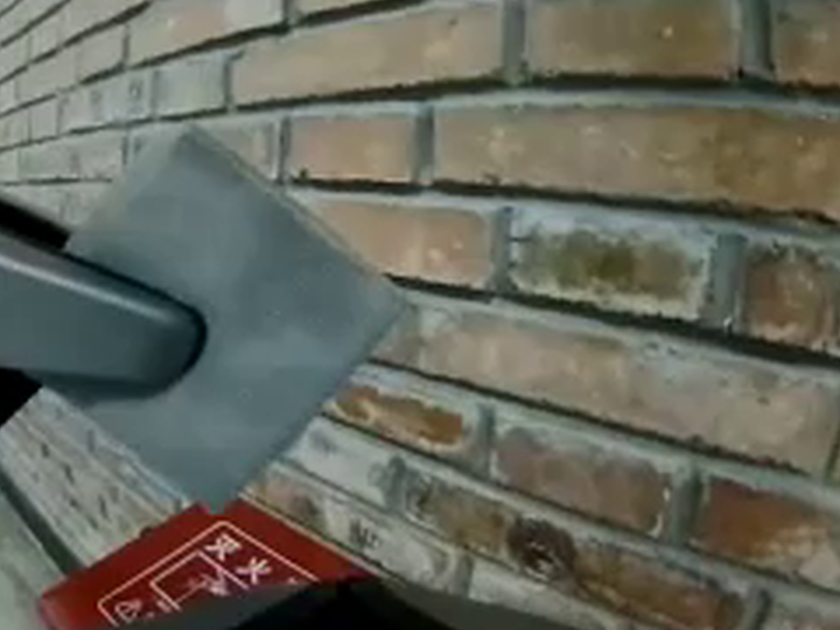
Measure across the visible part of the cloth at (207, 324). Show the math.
Physical size: about 9.5 cm
Edges: (84, 217), (314, 417)
Apparent size = sqrt((314 - 84)^2 + (417 - 217)^2) = 305 px
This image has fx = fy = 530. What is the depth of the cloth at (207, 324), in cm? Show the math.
Distance from the camera = focal length * physical size / apparent size = 530 * 9.5 / 305 = 16.5 cm
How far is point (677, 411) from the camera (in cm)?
24.8
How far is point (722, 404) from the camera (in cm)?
23.3
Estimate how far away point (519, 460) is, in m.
0.31
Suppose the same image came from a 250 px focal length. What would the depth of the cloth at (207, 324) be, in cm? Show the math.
Distance from the camera = focal length * physical size / apparent size = 250 * 9.5 / 305 = 7.8 cm
